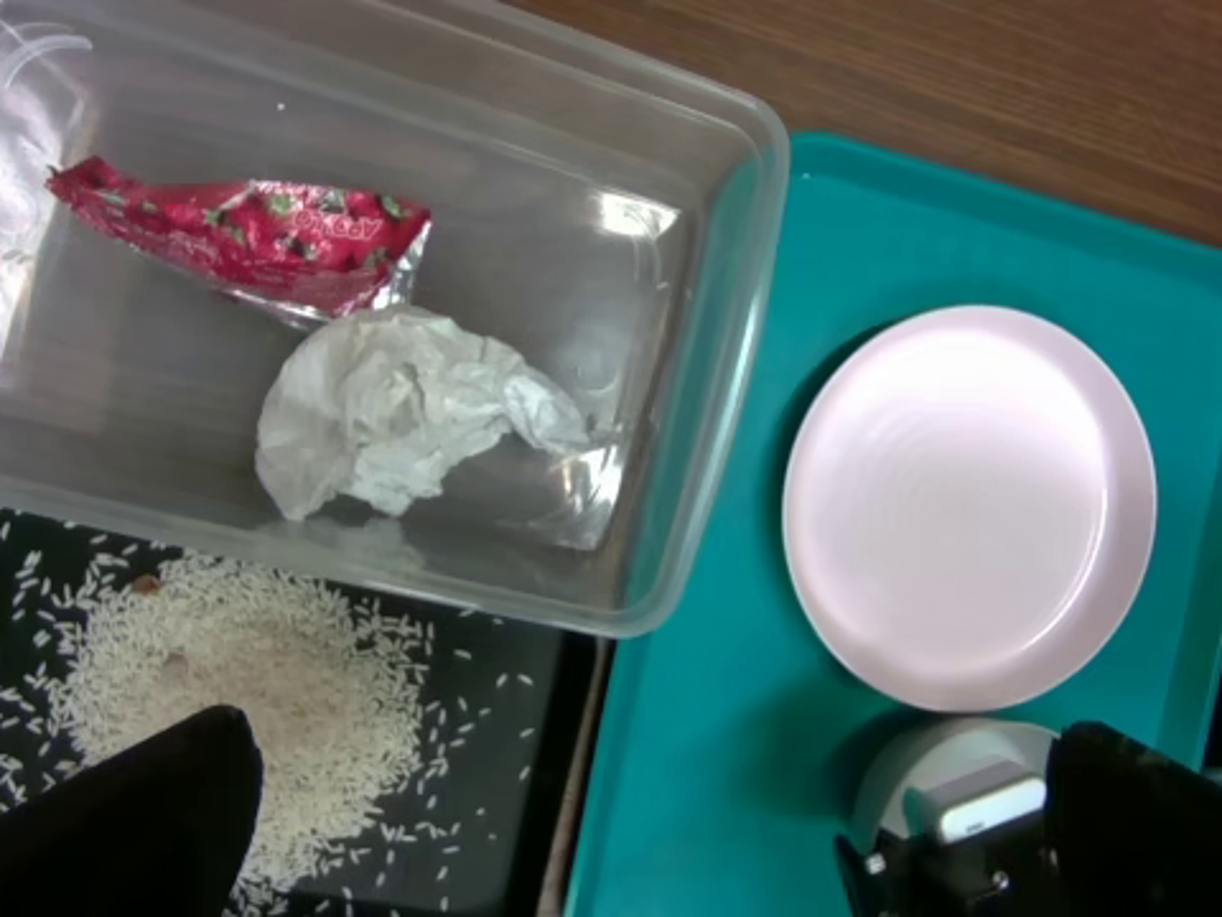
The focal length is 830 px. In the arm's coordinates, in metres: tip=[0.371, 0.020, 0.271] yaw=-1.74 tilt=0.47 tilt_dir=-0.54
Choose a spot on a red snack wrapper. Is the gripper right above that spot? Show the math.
Red snack wrapper: pixel (301, 245)
Going straight down, the gripper lands at: (542, 525)
Error right in the picture ~ -0.097 m
Error up in the picture ~ 0.113 m
Picture right, in the arm's axes = (cos(yaw), sin(yaw)) = (cos(-1.74), sin(-1.74)) = (-0.168, -0.986)
Picture up, in the arm's axes = (-sin(yaw), cos(yaw)) = (0.986, -0.168)
Move = error right * picture right + error up * picture up = -0.097 * (-0.168, -0.986) + 0.113 * (0.986, -0.168) = (0.128, 0.077) m
New position = tip + move = (0.371, 0.020) + (0.128, 0.077) = (0.499, 0.097) m
Distance to move = sqrt(0.128**2 + 0.077**2) = 0.149 m
Lined up (within 0.02 m)? 0.149 >= 0.02, so no
